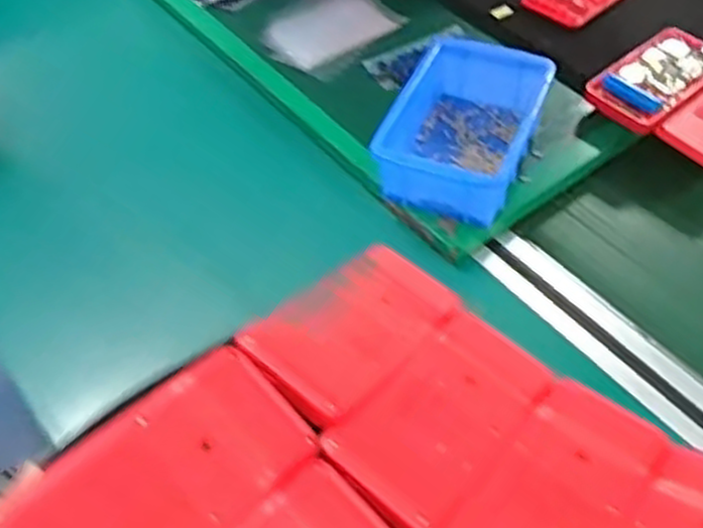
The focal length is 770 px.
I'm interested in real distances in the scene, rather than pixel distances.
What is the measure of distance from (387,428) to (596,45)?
1.499 ft

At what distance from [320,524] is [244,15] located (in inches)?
21.86

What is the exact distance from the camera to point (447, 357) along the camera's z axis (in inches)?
15.16

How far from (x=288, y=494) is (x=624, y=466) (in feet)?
0.497

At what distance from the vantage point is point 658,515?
0.323 m

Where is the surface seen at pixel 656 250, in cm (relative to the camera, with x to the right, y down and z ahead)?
(23.0, -1.0, 57.4)

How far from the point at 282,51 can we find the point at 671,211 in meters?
0.359

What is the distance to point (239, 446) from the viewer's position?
1.051ft

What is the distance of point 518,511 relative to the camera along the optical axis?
1.080 feet

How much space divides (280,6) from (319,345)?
46.6 cm

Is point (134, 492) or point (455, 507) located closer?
point (134, 492)

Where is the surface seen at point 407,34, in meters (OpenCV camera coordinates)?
(0.051, -0.207, 0.699)

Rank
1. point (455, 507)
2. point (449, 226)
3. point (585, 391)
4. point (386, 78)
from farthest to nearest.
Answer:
point (386, 78) → point (449, 226) → point (585, 391) → point (455, 507)

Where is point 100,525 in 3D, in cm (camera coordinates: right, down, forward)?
(-9.2, 9.6, 28.9)

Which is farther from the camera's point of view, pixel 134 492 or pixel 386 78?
pixel 386 78

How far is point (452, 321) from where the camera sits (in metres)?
0.402

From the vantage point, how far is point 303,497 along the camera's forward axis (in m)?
0.317

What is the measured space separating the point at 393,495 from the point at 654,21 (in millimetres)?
534

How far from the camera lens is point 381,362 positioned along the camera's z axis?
14.67 inches

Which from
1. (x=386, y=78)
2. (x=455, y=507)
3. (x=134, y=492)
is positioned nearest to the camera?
(x=134, y=492)

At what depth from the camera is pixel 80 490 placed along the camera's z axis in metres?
0.294

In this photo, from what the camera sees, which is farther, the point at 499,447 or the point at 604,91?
the point at 604,91

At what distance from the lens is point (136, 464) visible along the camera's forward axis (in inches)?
11.99
